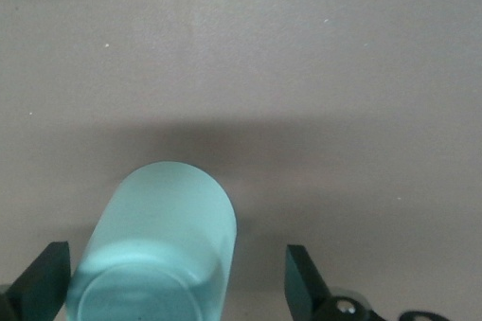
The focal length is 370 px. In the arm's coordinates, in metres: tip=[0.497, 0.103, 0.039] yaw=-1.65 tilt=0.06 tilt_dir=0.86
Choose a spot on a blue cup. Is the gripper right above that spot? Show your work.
Blue cup: at (148, 287)
Where the gripper would land: (181, 254)
Offset right in the image ≈ -0.007 m
Offset up in the image ≈ 0.008 m (measured parallel to the ground, though from here the point appears below the landing spot)
Image right, in the arm's axes = (cos(yaw), sin(yaw)) = (cos(-1.65), sin(-1.65)) = (-0.079, -0.997)
Image up, in the arm's axes = (-sin(yaw), cos(yaw)) = (0.997, -0.079)
Move = offset right × image right + offset up × image up = -0.007 × (-0.079, -0.997) + 0.008 × (0.997, -0.079) = (0.009, 0.006) m
Target = tip + move = (0.497, 0.103) + (0.009, 0.006) = (0.506, 0.109) m
Distance to move = √(0.009² + 0.006²) = 0.011 m
Lined up (within 0.02 m)? 0.011 < 0.02, so yes
